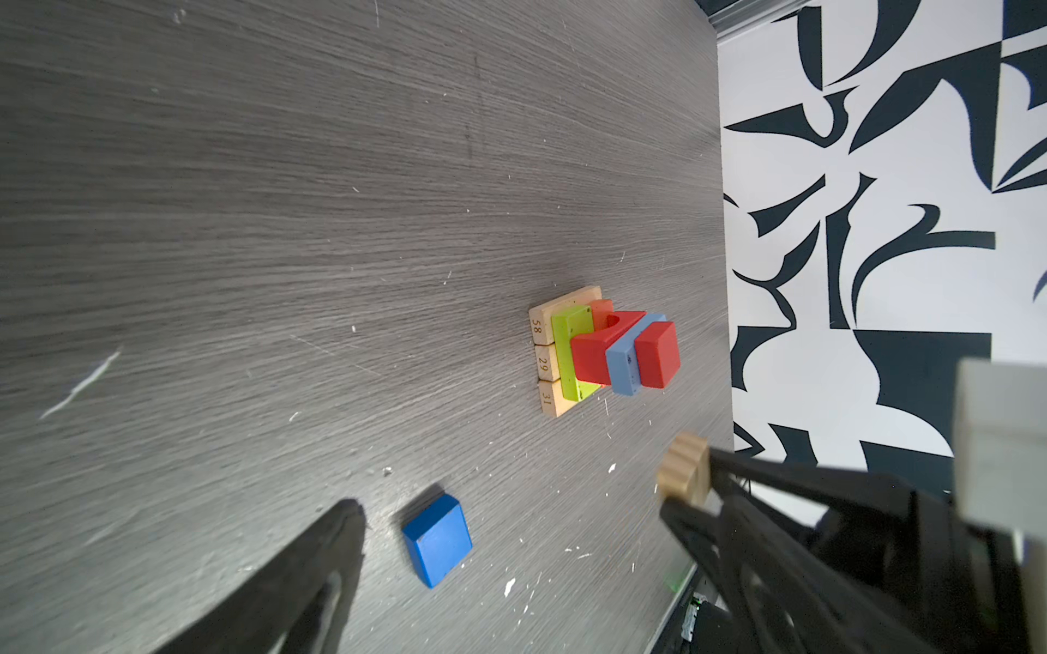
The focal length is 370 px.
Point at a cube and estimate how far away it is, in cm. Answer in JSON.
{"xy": [438, 539], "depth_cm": 19.1}
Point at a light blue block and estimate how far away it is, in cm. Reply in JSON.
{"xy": [623, 366], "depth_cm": 22.2}
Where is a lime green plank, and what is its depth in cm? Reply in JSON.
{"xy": [572, 323], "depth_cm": 25.7}
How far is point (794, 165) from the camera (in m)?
0.579
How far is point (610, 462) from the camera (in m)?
0.343
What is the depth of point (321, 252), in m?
0.166
